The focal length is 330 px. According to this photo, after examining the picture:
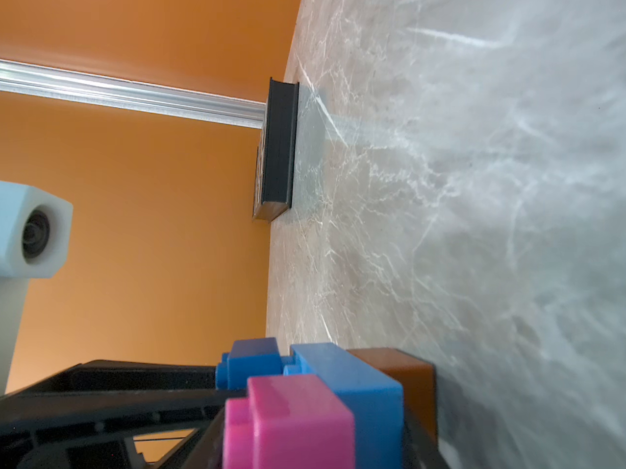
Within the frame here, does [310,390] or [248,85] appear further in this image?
[248,85]

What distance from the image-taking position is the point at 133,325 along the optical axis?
25.80 inches

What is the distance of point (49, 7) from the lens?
552mm

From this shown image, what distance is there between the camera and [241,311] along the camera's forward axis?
2.297 feet

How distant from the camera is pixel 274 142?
16.87 inches

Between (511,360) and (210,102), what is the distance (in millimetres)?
778

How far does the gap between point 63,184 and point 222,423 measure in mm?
758

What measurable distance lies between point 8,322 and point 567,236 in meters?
0.189

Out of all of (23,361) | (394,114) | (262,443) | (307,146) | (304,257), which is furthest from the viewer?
(23,361)

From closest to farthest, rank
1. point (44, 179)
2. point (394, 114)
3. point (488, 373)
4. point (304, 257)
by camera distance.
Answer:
point (488, 373)
point (394, 114)
point (304, 257)
point (44, 179)

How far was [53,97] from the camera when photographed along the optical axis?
683mm

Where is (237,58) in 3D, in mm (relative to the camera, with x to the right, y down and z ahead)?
(-145, -315, 635)

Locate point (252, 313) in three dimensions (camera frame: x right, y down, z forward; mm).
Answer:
(-129, 157, 704)

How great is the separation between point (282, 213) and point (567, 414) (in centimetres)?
46.5

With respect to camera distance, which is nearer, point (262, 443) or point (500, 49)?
point (262, 443)

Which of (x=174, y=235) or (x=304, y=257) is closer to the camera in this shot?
(x=304, y=257)

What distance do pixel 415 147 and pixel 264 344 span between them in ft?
0.325

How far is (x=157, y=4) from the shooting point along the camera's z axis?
538 millimetres

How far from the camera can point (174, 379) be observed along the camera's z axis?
147 mm

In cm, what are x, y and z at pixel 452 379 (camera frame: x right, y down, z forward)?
(4.1, 4.0, 9.6)

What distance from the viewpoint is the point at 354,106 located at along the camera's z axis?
0.670 ft

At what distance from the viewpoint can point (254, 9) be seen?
1.754ft

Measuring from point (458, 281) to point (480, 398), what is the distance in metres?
0.030
